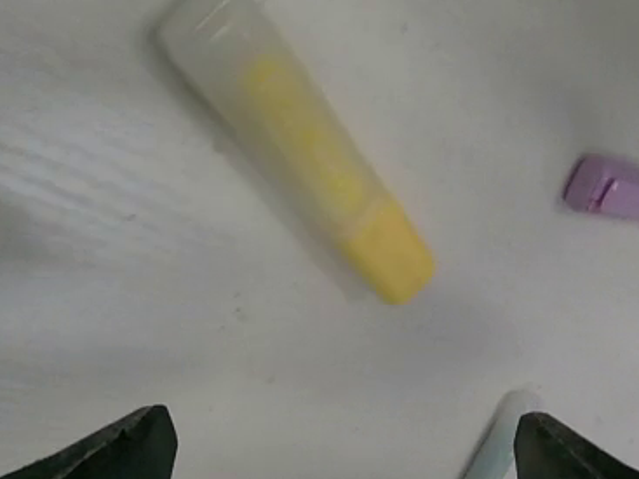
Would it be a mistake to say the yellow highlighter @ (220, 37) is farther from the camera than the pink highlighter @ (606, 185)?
Yes

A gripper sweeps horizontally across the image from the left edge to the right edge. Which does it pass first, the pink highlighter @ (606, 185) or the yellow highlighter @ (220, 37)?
The yellow highlighter

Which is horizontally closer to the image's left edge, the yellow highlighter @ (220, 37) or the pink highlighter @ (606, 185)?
The yellow highlighter

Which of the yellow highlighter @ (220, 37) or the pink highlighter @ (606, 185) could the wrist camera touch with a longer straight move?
The pink highlighter

